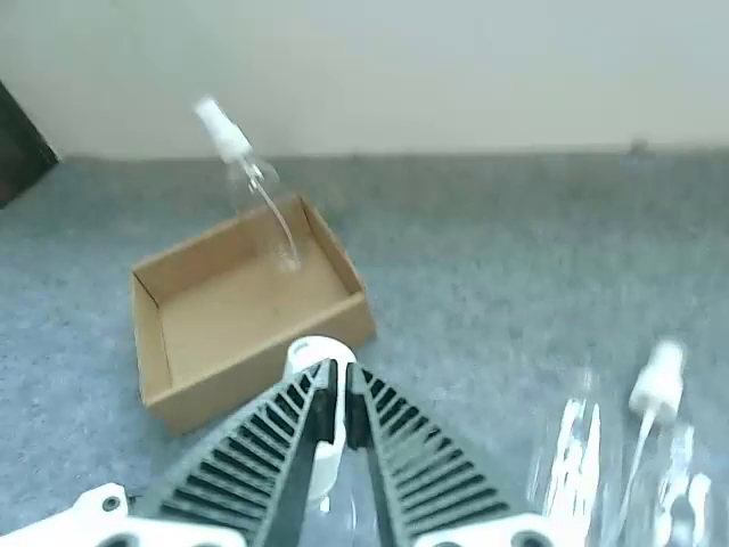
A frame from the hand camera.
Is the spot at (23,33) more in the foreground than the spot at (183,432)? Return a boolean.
False
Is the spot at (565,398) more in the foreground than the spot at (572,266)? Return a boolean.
True
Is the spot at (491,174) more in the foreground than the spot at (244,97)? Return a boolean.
True
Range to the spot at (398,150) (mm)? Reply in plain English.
It's 526 millimeters away.
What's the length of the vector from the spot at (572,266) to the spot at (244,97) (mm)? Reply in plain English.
That's roughly 375 millimeters.
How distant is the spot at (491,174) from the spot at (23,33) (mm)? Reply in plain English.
Straight line: 547 millimeters.
